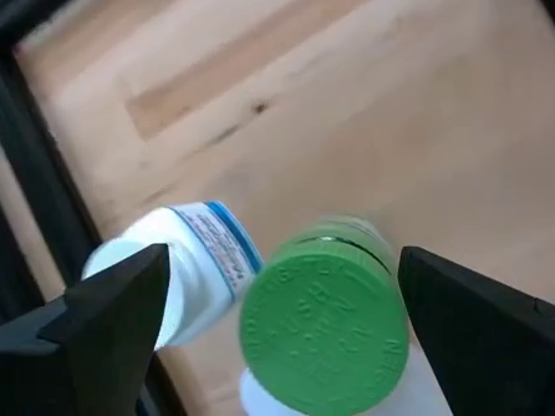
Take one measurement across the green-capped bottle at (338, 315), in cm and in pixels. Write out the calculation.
Real size: about 4.2 cm
Edge pixels: (240, 315), (406, 315)
Size in the image = 406 - 240 = 166 px
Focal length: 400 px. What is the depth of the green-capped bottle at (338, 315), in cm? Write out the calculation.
Depth = focal length * real size / size in the image = 400 * 4.2 / 166 = 10.1 cm
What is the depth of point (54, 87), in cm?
23.4
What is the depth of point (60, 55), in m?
0.23
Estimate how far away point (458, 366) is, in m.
0.08
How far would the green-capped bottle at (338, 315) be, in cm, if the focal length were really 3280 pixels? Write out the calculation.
Depth = focal length * real size / size in the image = 3280 * 4.2 / 166 = 83.0 cm
